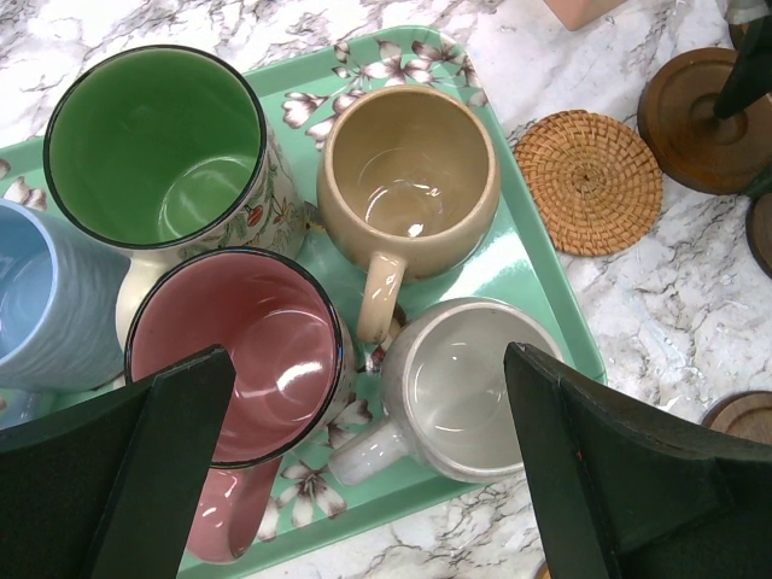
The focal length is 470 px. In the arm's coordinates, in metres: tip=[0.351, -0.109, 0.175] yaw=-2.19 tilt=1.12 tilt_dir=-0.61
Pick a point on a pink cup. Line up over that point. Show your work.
Pink cup: at (247, 300)
Where the gripper would land: (377, 378)
Error right in the picture ≈ -0.074 m
Error up in the picture ≈ 0.043 m
Picture right, in the arm's axes = (cos(yaw), sin(yaw)) = (cos(-2.19), sin(-2.19)) = (-0.580, -0.814)
Picture up, in the arm's axes = (-sin(yaw), cos(yaw)) = (0.814, -0.580)
Move = error right · picture right + error up · picture up = -0.074 · (-0.580, -0.814) + 0.043 · (0.814, -0.580) = (0.078, 0.035) m
Target = tip + move = (0.351, -0.109) + (0.078, 0.035) = (0.429, -0.074) m
Distance to move = √(0.078² + 0.035²) = 0.085 m
Lined up to begin with (within 0.02 m)? 0.085 ≥ 0.02, so no
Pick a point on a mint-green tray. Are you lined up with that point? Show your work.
Mint-green tray: at (515, 268)
Where the gripper would land: (377, 378)
Error right in the picture ≈ 0.089 m
Error up in the picture ≈ 0.076 m
Picture right, in the arm's axes = (cos(yaw), sin(yaw)) = (cos(-2.19), sin(-2.19)) = (-0.580, -0.814)
Picture up, in the arm's axes = (-sin(yaw), cos(yaw)) = (0.814, -0.580)
Move = error right · picture right + error up · picture up = 0.089 · (-0.580, -0.814) + 0.076 · (0.814, -0.580) = (0.010, -0.117) m
Target = tip + move = (0.351, -0.109) + (0.010, -0.117) = (0.361, -0.226) m
Distance to move = √(0.010² + (-0.117)²) = 0.117 m
Lined up (within 0.02 m)? 0.117 ≥ 0.02, so no
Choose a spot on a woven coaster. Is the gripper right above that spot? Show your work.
Woven coaster: at (594, 175)
Where the gripper would land: (377, 378)
Error right in the picture ≈ 0.147 m
Error up in the picture ≈ 0.142 m
Picture right, in the arm's axes = (cos(yaw), sin(yaw)) = (cos(-2.19), sin(-2.19)) = (-0.580, -0.814)
Picture up, in the arm's axes = (-sin(yaw), cos(yaw)) = (0.814, -0.580)
Move = error right · picture right + error up · picture up = 0.147 · (-0.580, -0.814) + 0.142 · (0.814, -0.580) = (0.030, -0.202) m
Target = tip + move = (0.351, -0.109) + (0.030, -0.202) = (0.381, -0.311) m
Distance to move = √(0.030² + (-0.202)²) = 0.204 m
Lined up (within 0.02 m)? 0.204 ≥ 0.02, so no
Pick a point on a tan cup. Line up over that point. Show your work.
Tan cup: at (408, 183)
Where the gripper would land: (377, 378)
Error right in the picture ≈ 0.018 m
Error up in the picture ≈ 0.127 m
Picture right, in the arm's axes = (cos(yaw), sin(yaw)) = (cos(-2.19), sin(-2.19)) = (-0.580, -0.814)
Picture up, in the arm's axes = (-sin(yaw), cos(yaw)) = (0.814, -0.580)
Move = error right · picture right + error up · picture up = 0.018 · (-0.580, -0.814) + 0.127 · (0.814, -0.580) = (0.093, -0.088) m
Target = tip + move = (0.351, -0.109) + (0.093, -0.088) = (0.444, -0.197) m
Distance to move = √(0.093² + (-0.088)²) = 0.128 m
Lined up to begin with (within 0.02 m)? 0.128 ≥ 0.02, so no
